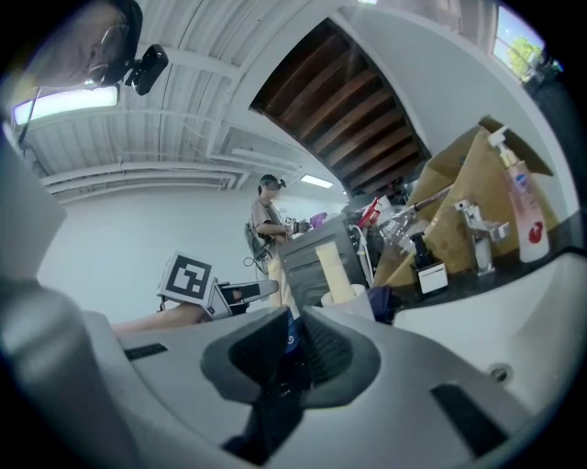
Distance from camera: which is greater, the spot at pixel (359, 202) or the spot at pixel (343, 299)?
the spot at pixel (359, 202)
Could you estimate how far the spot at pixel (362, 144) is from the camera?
approximately 150.4 centimeters
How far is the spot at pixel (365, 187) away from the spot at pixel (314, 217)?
approximately 156.5 centimeters
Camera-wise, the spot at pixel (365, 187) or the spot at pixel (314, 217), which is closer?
the spot at pixel (314, 217)
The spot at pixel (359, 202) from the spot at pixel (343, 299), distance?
approximately 112.8 centimeters
